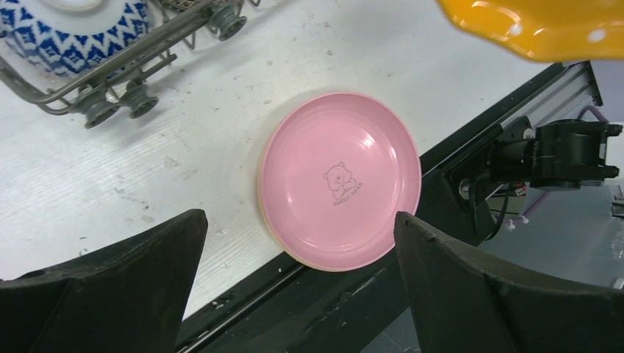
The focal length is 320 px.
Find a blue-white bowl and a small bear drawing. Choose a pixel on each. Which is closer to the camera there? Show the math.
Blue-white bowl: at (65, 34), depth ≈ 23.6 cm
Small bear drawing: at (341, 182), depth ≈ 38.3 cm
Comparison: 23.6 < 38.3
Closer to the camera: blue-white bowl
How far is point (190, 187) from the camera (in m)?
0.328
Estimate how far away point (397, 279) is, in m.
0.424
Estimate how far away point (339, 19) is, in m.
0.393
